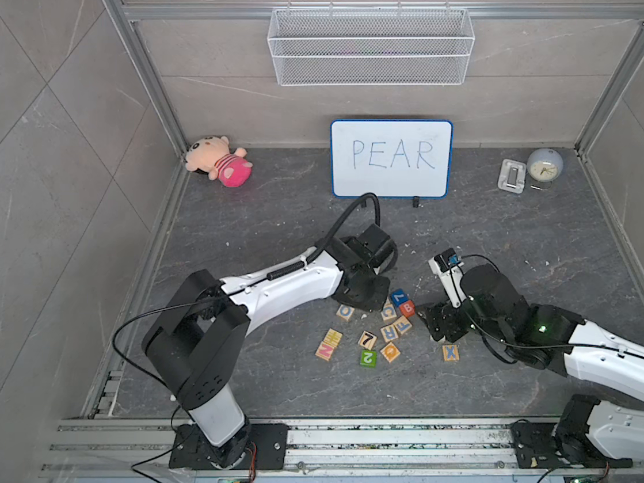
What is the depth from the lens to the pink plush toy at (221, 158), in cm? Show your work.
Actual size ~ 19.1 cm
Opposite edges: (188, 144), (254, 173)
Size in pixels = sqrt((254 - 188)**2 + (173 - 144)**2) = 72 px
Focal length ~ 420 px
Distance from the camera = focal length * actual size / size in pixels = 420 * 19.1 / 72 = 111.4 cm
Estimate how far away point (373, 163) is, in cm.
105.5
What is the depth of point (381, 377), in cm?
83.2
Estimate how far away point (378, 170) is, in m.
1.061
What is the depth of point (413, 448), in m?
0.763
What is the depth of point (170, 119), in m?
1.156
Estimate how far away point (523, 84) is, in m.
1.107
